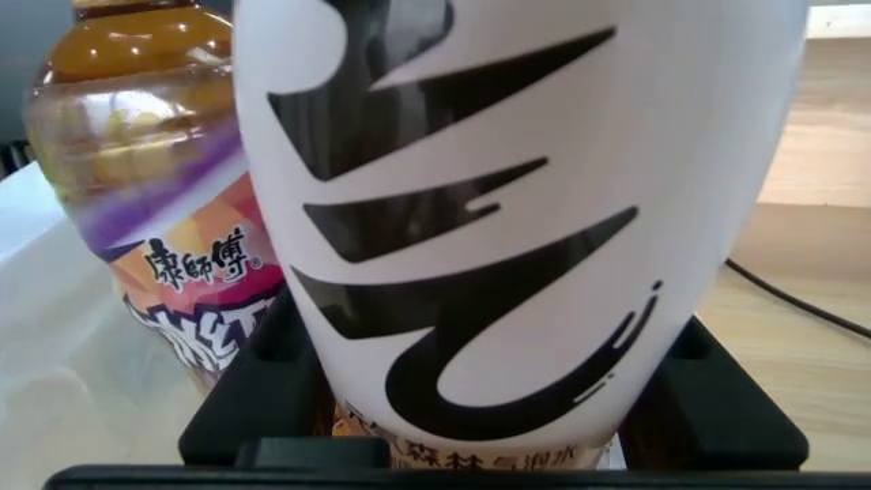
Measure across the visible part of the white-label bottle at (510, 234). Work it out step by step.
Physical span ≈ 6.4 cm
Opposite edges: (271, 234), (734, 234)
Span in pixels = 734 - 271 = 463 px
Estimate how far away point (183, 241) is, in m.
0.09
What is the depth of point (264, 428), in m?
0.07
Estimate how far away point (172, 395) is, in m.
0.21
